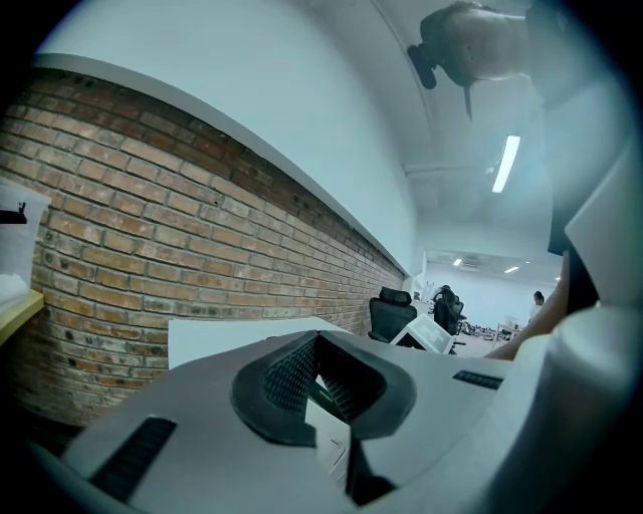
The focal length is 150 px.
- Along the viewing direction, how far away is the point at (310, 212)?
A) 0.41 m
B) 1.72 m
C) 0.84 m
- C
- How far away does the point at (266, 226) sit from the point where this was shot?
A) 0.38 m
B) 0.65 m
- B
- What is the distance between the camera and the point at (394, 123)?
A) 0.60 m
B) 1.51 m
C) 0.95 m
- B
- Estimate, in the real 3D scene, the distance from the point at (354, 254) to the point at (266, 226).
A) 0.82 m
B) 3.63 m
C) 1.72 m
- A
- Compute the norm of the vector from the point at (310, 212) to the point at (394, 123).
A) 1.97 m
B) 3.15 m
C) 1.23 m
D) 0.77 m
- A
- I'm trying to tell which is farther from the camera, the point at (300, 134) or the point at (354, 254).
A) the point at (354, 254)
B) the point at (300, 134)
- A
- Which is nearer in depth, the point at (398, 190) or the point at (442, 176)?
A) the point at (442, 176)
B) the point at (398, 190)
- B
